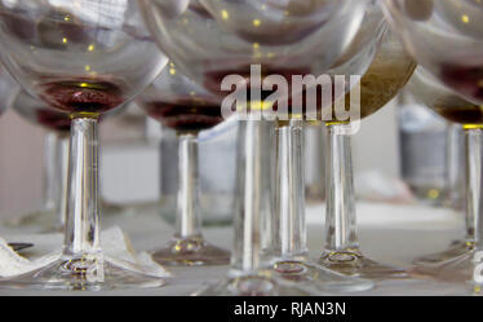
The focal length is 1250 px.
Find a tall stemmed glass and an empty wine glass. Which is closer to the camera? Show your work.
Tall stemmed glass: at (295, 161), depth ≈ 52.9 cm
Empty wine glass: at (186, 124), depth ≈ 66.9 cm
Depths: 52.9 < 66.9
Closer: tall stemmed glass
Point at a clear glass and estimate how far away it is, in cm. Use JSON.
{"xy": [340, 159], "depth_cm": 57.3}
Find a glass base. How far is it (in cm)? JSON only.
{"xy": [253, 286], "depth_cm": 43.7}
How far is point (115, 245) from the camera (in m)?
0.561
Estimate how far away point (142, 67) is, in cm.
52.6
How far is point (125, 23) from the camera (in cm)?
51.4
